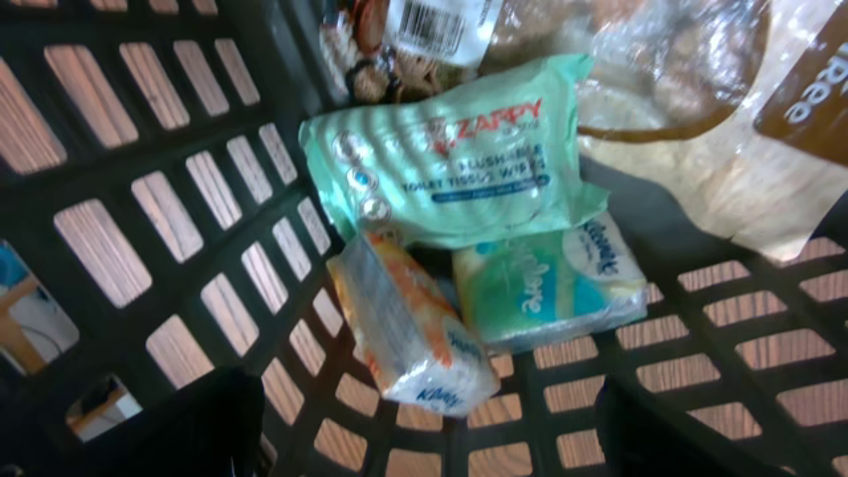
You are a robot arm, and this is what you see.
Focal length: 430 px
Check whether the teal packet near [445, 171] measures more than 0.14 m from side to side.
no

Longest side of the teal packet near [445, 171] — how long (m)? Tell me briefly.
Maybe 0.112 m.

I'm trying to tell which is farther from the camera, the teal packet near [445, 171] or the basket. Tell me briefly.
Looks like the teal packet.

